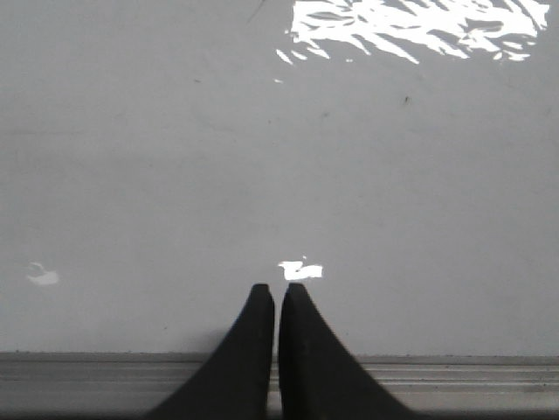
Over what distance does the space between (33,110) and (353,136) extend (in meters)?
0.115

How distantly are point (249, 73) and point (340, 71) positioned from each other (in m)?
0.034

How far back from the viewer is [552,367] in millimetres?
159

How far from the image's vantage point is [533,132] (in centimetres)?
16.5

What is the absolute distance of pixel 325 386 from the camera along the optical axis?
0.228 feet

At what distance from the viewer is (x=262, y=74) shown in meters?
0.161

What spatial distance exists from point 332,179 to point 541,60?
0.094 m

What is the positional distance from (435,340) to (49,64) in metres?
0.171

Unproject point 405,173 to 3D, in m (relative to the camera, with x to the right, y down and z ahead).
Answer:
(0.047, -0.007, 0.161)

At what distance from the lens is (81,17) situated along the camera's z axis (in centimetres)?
15.9

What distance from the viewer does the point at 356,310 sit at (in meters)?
0.156

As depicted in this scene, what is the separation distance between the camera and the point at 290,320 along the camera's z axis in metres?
0.093

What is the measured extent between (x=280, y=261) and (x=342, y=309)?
2.8 centimetres

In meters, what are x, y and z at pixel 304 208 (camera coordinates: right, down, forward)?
(0.009, 0.006, 0.158)

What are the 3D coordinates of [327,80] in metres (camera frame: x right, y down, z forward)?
(0.018, -0.042, 0.162)

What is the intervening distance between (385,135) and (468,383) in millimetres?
94

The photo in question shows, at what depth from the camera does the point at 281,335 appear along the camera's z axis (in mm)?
102

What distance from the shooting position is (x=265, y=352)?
0.081m
